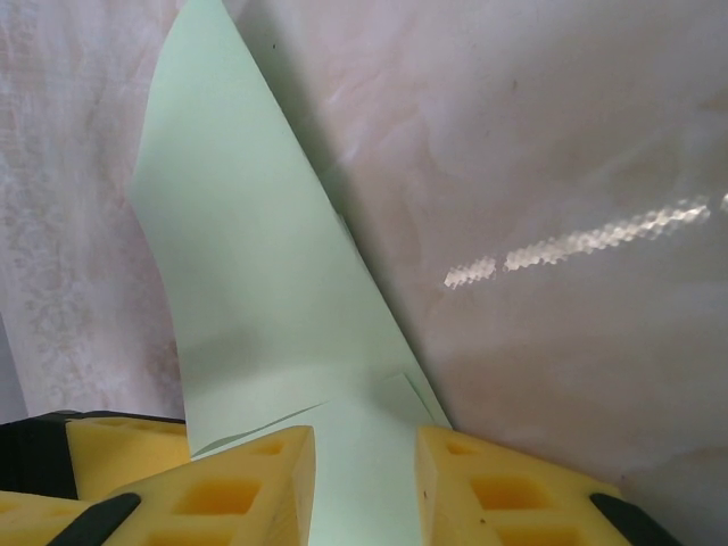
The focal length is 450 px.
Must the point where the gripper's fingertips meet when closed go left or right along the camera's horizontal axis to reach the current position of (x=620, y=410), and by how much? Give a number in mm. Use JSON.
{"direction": "right", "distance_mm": 39}

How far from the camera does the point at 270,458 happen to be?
0.245ft

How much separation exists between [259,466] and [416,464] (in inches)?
1.36

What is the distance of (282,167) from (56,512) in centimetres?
8.7

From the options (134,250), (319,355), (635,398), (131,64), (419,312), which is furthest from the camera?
(134,250)

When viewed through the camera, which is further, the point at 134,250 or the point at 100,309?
the point at 100,309

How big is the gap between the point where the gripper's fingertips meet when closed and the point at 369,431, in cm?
1.2

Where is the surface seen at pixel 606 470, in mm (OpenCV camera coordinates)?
(39, 31, 71)

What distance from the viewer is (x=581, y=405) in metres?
0.07

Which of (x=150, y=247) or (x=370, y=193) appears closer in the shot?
(x=370, y=193)

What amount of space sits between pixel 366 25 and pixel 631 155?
57 mm

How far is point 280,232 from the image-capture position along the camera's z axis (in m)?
0.12

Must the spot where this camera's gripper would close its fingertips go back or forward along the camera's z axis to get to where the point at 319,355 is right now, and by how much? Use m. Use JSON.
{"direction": "forward", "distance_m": 0.020}

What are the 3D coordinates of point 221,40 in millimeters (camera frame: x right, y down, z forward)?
(-39, -64, 119)

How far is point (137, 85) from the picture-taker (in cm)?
16.5

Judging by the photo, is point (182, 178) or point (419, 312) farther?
point (182, 178)

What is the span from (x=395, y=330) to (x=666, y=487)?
0.172 feet

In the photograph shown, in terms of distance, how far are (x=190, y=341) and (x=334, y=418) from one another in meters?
0.07

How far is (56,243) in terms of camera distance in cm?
28.5

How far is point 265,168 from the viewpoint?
0.381 ft

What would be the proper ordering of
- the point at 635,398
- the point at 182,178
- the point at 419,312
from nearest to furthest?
the point at 635,398 < the point at 419,312 < the point at 182,178

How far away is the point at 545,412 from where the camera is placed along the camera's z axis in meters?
0.08

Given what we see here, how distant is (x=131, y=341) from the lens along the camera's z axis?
0.22 meters

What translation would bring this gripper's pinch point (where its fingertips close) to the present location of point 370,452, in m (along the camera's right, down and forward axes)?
(0.001, 0.006, 0.013)

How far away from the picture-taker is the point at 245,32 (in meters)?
0.12

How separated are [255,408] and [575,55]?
4.80 inches

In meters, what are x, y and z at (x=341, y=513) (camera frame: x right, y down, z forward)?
(-0.006, 0.062, 0.117)
